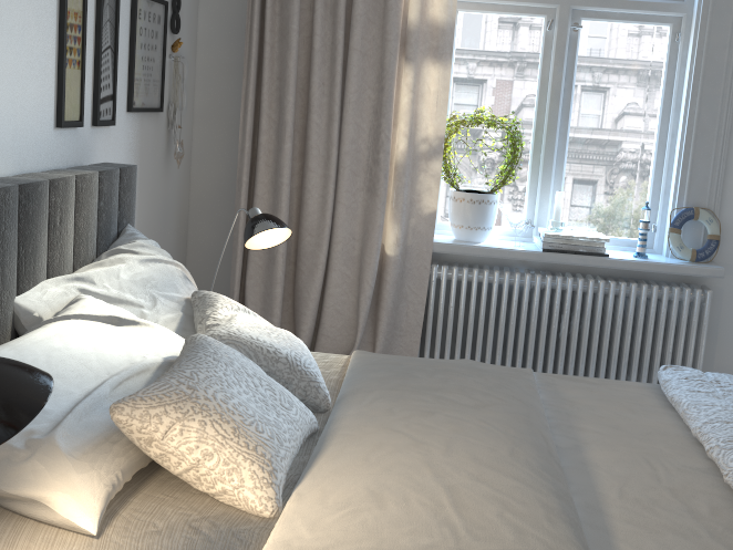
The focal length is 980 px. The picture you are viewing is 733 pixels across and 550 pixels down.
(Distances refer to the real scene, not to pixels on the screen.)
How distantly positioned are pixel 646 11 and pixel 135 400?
10.0 ft

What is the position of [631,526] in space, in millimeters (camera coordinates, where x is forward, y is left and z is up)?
(1857, -500, -474)

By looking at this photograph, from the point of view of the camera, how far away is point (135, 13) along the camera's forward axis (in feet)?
11.0

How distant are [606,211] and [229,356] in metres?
2.57

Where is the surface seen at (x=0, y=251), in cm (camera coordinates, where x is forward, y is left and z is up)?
(221, 82, 5)

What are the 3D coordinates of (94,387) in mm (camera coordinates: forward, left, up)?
(2012, 556, -231)

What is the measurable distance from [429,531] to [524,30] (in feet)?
9.62

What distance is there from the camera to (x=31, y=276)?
2385 mm

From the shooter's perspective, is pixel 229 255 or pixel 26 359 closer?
pixel 26 359

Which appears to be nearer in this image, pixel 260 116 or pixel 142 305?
pixel 142 305

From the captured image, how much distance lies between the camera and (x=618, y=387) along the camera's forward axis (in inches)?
112

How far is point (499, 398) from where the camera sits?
7.87ft

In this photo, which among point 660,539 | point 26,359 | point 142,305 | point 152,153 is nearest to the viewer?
point 660,539

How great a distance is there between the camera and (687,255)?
402 cm

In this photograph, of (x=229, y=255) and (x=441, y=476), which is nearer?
(x=441, y=476)

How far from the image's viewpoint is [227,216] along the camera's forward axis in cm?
430

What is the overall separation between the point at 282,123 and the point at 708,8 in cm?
178

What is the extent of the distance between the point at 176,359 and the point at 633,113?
2718mm

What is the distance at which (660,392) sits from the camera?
2.83 m

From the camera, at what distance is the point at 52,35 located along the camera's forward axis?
2757 millimetres

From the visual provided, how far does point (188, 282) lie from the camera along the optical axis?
287 cm

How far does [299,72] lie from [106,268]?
5.38 feet

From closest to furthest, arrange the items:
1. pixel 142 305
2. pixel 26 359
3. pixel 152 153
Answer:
pixel 26 359, pixel 142 305, pixel 152 153
